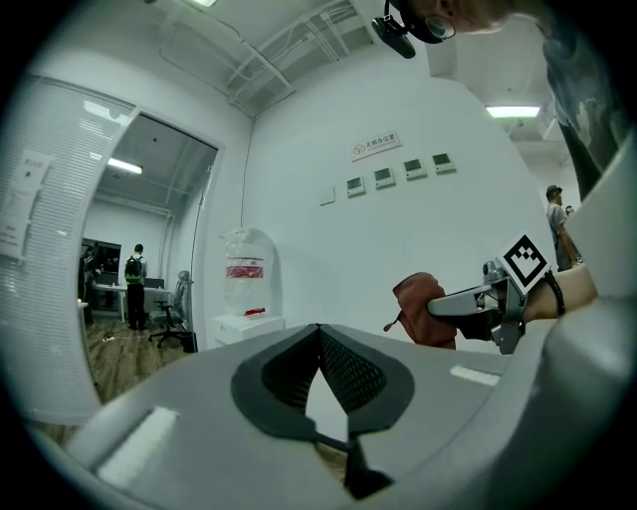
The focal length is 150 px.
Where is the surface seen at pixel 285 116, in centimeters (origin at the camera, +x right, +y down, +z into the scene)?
(-31.4, -130.8, 111.9)

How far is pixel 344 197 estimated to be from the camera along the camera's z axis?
689mm

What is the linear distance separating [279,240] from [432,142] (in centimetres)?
95.0

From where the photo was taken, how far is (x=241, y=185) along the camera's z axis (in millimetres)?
1277

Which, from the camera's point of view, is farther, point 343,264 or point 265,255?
point 265,255

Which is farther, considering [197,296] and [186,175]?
[186,175]

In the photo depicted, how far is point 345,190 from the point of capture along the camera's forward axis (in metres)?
0.690

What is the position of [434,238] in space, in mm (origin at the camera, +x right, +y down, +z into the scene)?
(429, -54, 472)

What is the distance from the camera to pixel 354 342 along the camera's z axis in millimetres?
77

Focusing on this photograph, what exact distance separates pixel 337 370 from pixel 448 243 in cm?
59.8

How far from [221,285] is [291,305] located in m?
0.689

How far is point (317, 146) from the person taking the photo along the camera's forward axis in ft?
2.734

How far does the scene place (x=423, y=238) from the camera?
49.4cm

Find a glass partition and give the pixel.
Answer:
(60,260)

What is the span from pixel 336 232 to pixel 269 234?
1.571 ft

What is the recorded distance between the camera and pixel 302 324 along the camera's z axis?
0.732m

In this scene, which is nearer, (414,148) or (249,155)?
(414,148)

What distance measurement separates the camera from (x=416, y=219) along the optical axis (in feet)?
1.683
